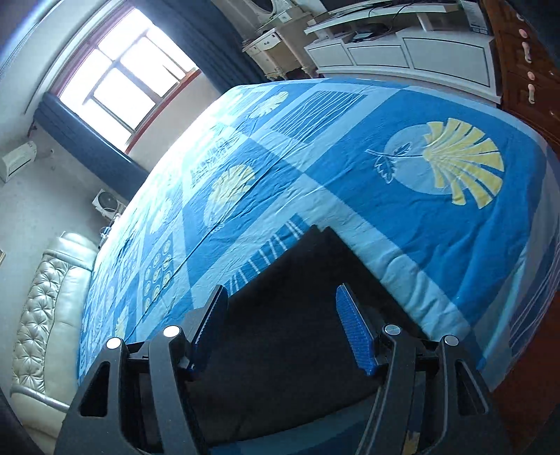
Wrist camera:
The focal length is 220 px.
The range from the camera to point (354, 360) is 12.8 centimeters.
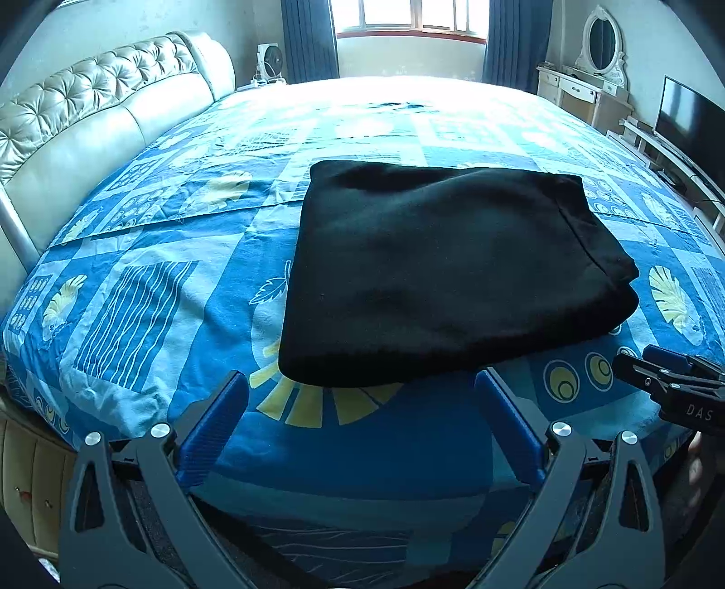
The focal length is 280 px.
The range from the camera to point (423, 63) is 211.9 centimeters.
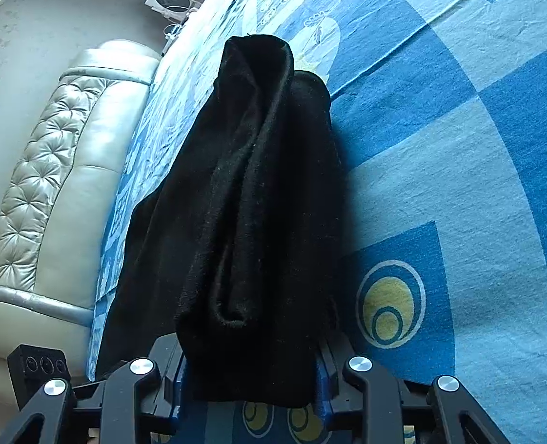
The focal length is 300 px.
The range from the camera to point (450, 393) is 6.0 centimeters.
